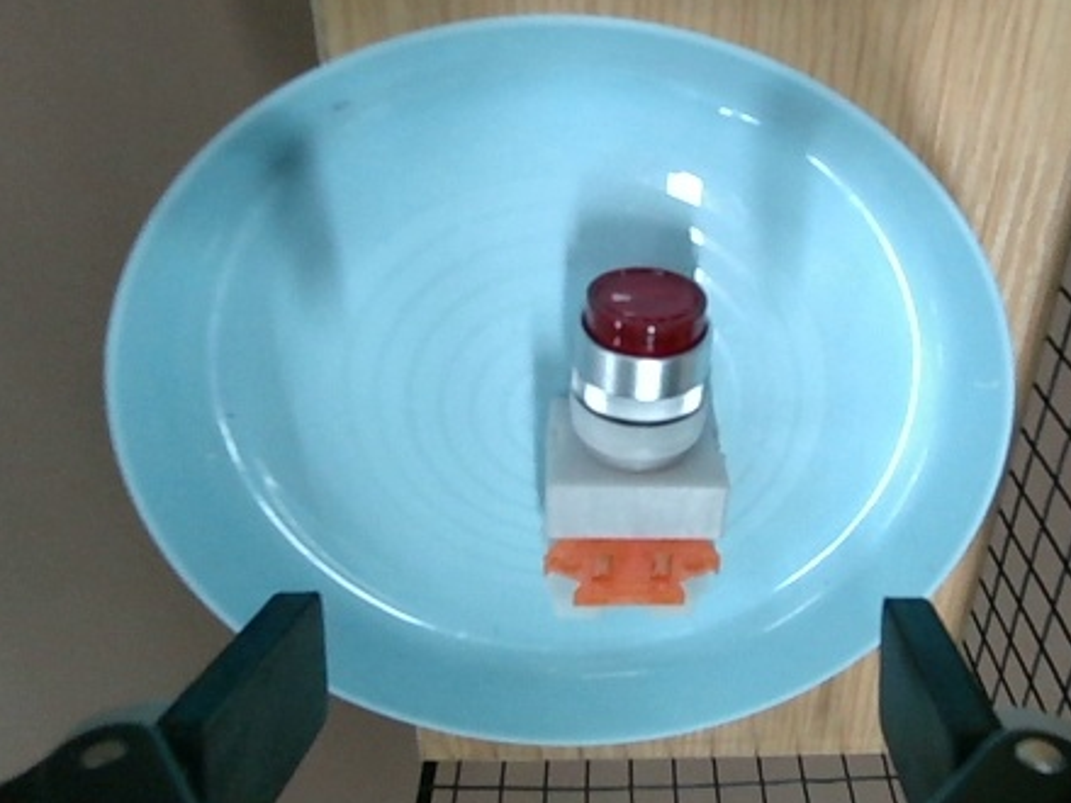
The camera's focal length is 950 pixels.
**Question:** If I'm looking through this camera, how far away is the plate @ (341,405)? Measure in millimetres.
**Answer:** 208 mm.

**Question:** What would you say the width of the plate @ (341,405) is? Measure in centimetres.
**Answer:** 17.9 cm.

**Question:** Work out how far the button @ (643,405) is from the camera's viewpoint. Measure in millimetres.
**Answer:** 178 mm.

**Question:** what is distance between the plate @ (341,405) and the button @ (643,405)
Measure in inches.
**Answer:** 2.9 in.

